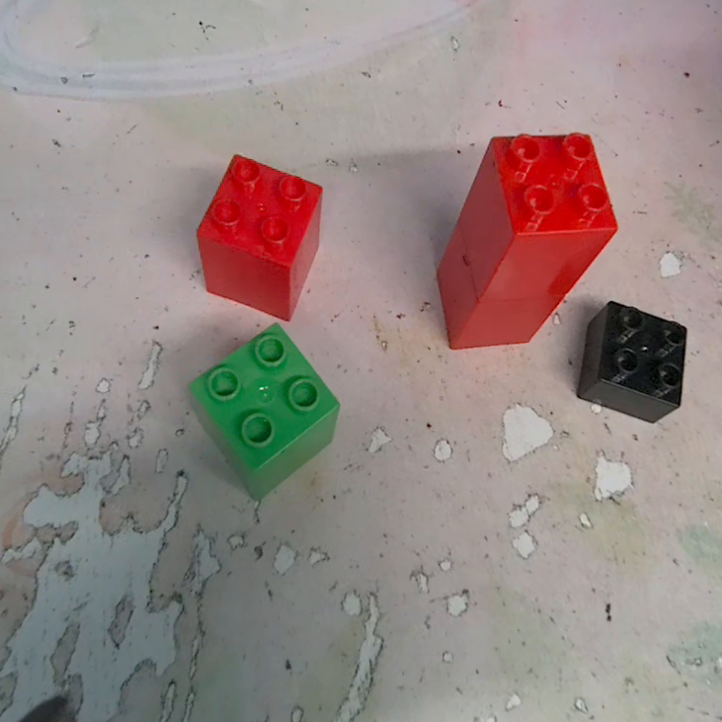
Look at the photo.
1. Along the image's horizontal, which way should someone push the black cube @ (x=636, y=344) to move it toward the green cube @ (x=267, y=405), right or left?
[a] left
[b] right
a
2. If this photo is mirrored horizontally, which side of the black cube @ (x=636, y=344) will the red cube @ (x=261, y=228) be on, left or right?
[a] left
[b] right
b
3. Sliding a ruler held flat across the picture from its bottom edge upward, which of the red cube @ (x=261, y=228) or the green cube @ (x=267, y=405) does the ruler reach first?
[a] the green cube
[b] the red cube
a
